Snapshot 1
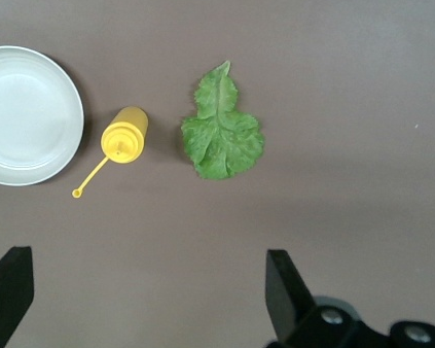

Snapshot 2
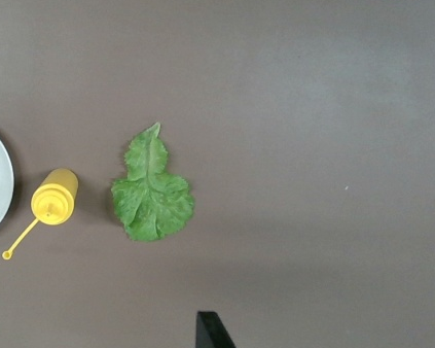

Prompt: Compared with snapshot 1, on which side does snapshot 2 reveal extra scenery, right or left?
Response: right

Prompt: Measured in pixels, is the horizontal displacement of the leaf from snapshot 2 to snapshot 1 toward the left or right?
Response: right

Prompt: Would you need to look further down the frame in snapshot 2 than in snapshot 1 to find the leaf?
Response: yes

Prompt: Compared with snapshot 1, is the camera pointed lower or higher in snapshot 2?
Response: higher

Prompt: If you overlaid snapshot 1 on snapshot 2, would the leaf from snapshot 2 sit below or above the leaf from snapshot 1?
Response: below

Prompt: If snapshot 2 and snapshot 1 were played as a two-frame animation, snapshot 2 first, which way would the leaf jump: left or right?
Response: right

